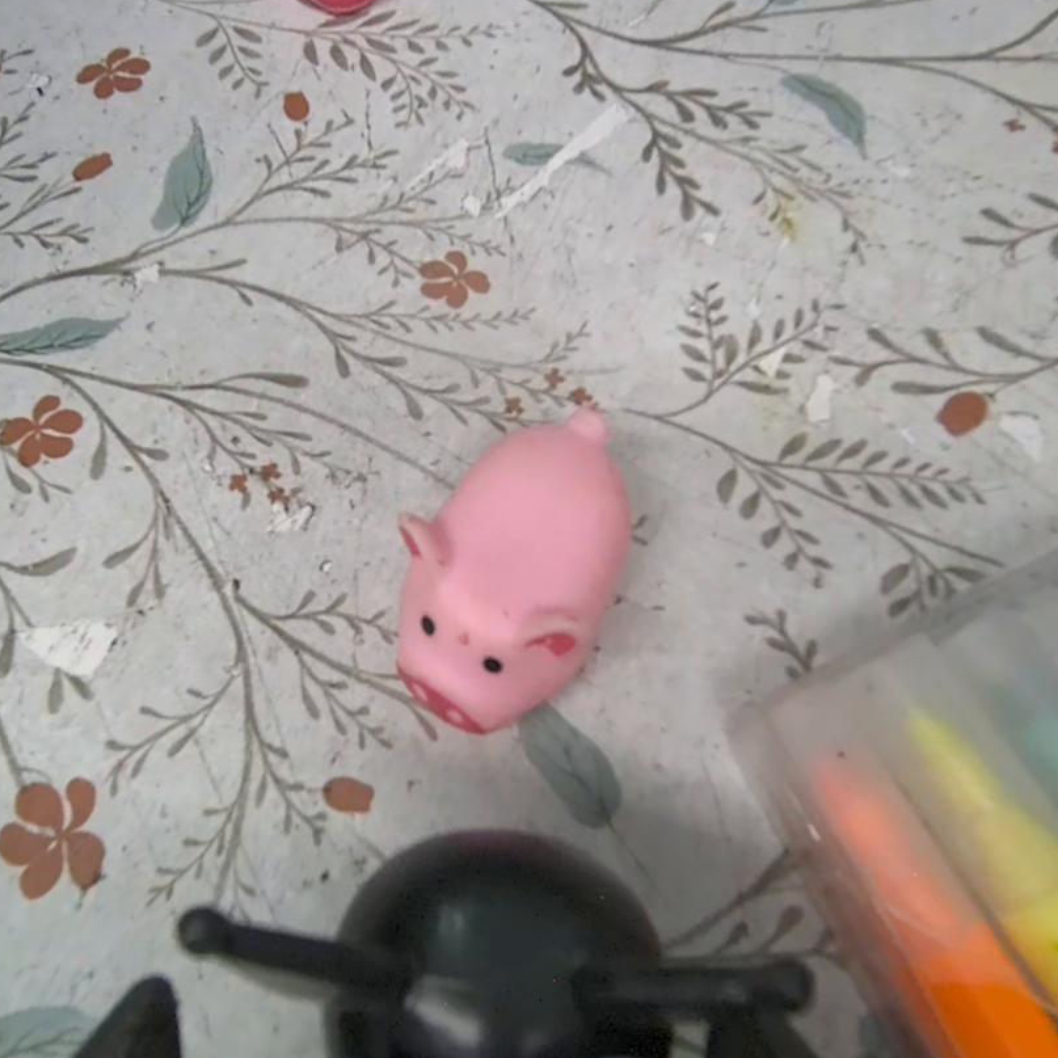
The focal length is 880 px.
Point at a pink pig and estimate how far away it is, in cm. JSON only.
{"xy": [521, 555], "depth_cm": 13.2}
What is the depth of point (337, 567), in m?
0.160
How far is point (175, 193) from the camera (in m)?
0.200
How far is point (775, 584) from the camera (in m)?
0.155
